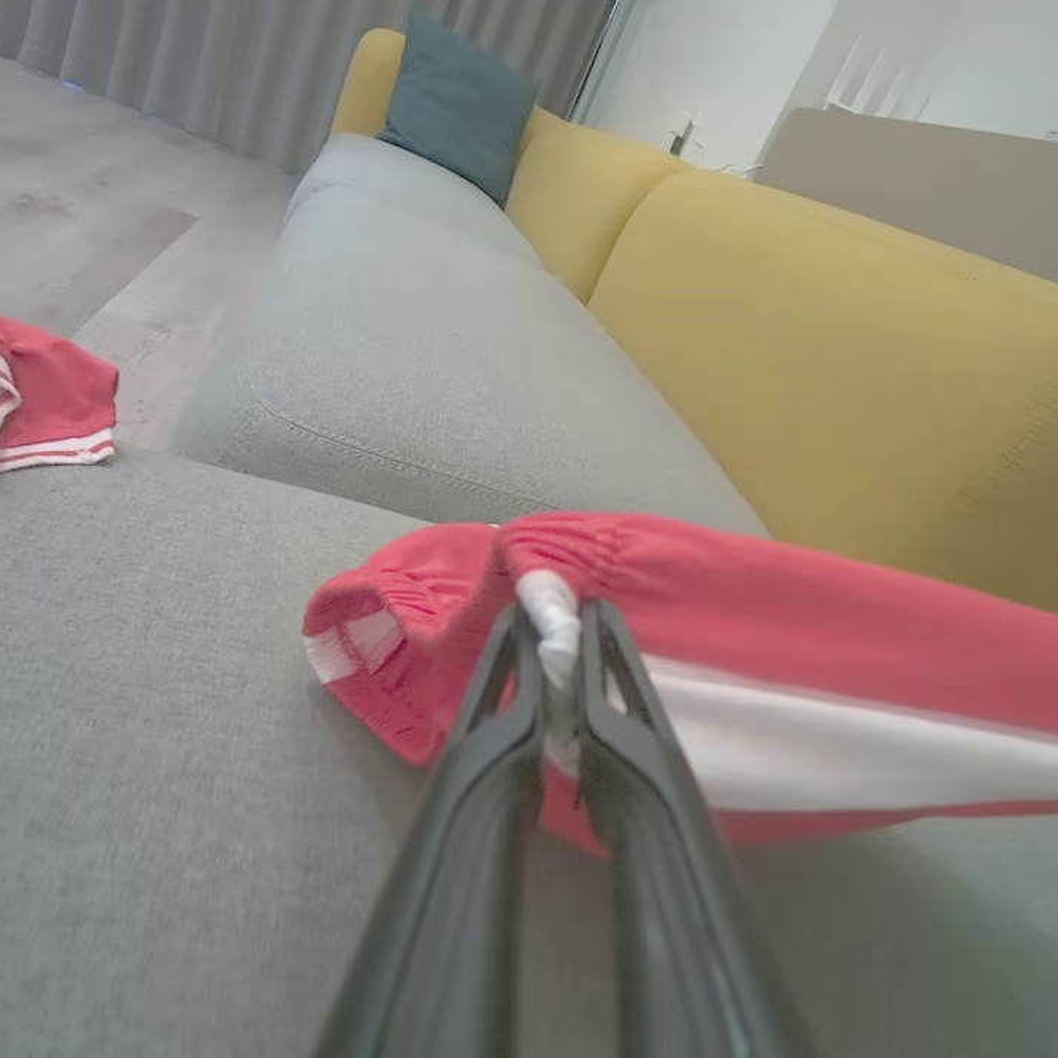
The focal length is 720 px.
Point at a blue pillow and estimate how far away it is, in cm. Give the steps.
Position in the image: (460, 94)
Edge pixels: (398, 74), (521, 143)
Apparent span = √((521 - 398)² + (143 - 74)²) = 141 px
Physical span ≈ 44.4 cm
Depth = focal length × physical span / apparent span = 720 × 44.4 / 141 = 226.7 cm
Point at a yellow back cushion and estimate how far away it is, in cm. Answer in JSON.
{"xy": [908, 369], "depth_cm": 71.0}
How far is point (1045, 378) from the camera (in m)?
0.601
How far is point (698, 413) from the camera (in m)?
1.023
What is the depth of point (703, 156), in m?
1.967
